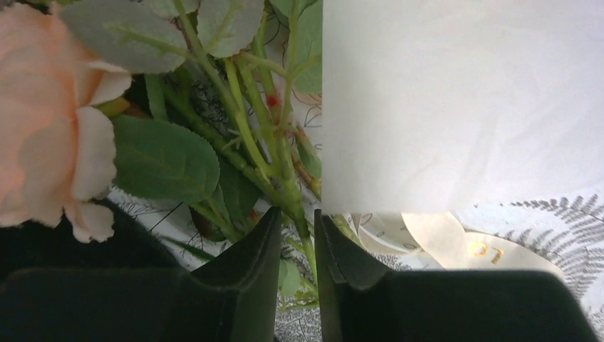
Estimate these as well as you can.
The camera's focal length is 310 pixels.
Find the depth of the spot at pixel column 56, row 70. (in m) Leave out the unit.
0.080
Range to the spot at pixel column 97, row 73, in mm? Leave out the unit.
87
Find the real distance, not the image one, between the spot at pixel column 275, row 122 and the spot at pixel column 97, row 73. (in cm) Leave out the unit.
5.9
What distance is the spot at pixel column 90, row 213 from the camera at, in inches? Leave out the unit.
3.9
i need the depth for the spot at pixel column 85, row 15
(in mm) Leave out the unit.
82
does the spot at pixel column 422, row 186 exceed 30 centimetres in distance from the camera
no
